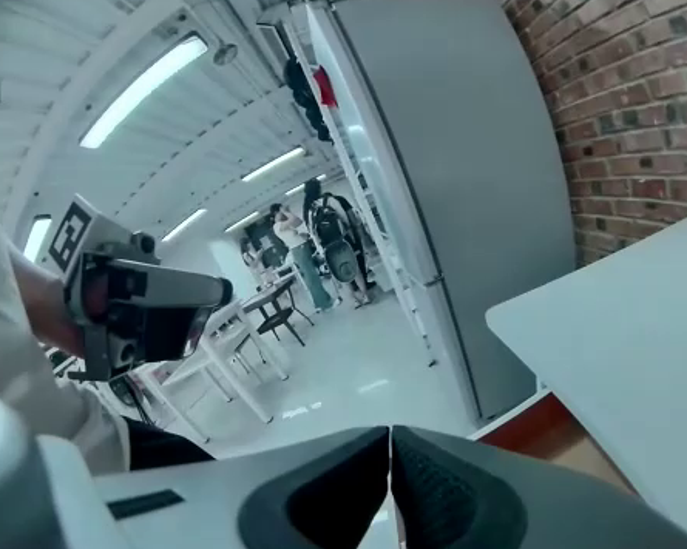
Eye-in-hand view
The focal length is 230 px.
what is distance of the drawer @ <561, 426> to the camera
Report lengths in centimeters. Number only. 22.4
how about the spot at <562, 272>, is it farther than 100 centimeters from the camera no
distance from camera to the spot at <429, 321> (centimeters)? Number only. 76.8
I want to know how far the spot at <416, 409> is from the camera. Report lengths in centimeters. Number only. 98.5
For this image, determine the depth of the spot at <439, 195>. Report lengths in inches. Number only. 22.1
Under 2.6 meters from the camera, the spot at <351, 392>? yes
